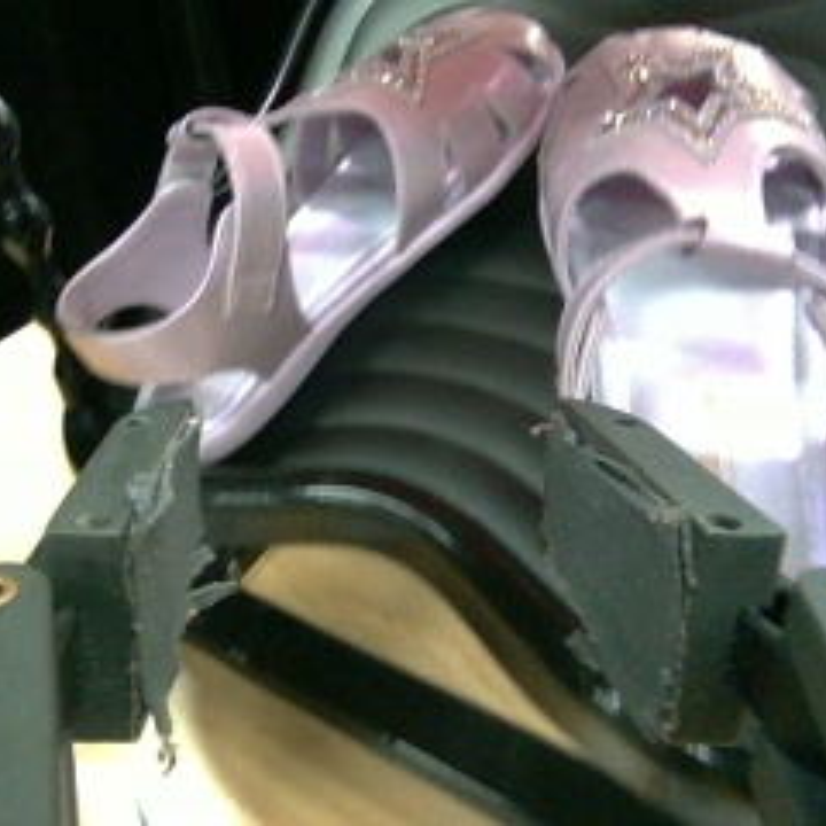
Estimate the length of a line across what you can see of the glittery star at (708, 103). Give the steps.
Real size ~ 4.3 cm
Edges: (621, 103), (803, 103)
Apparent size = 803 - 621 = 182 px
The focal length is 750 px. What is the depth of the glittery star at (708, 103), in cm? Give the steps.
Depth = focal length * real size / apparent size = 750 * 4.3 / 182 = 17.7 cm
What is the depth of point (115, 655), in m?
0.072
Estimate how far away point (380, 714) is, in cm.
25.9
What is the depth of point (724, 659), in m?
0.071
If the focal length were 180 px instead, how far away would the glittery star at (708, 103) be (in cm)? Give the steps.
Depth = focal length * real size / apparent size = 180 * 4.3 / 182 = 4.3 cm
